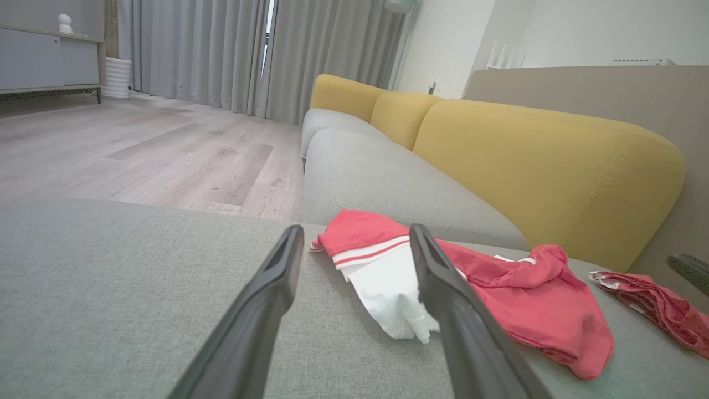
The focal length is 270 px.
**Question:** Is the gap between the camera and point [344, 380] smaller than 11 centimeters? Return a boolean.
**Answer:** false

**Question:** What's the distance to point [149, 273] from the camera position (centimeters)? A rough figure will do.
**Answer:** 23 centimeters

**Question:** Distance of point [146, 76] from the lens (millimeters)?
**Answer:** 2862 millimeters

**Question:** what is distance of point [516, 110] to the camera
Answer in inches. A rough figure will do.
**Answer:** 38 inches

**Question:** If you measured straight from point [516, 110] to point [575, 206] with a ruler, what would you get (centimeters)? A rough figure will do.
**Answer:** 47 centimeters

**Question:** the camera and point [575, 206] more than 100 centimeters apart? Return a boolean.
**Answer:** false

